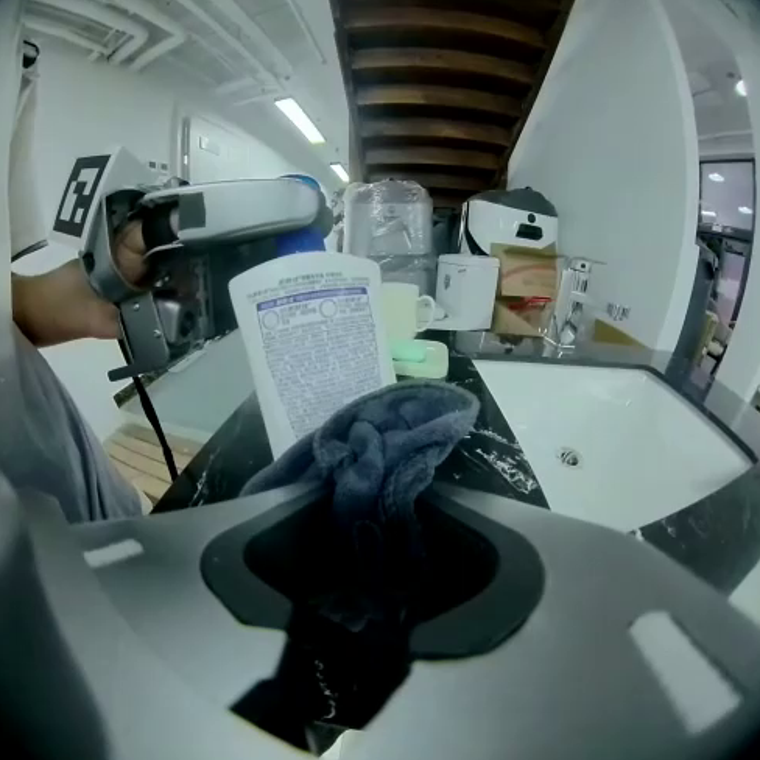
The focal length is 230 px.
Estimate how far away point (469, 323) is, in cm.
102.9
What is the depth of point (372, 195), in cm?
114.5
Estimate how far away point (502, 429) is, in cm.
21.0
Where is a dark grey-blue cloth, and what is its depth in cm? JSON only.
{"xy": [380, 449], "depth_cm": 7.1}
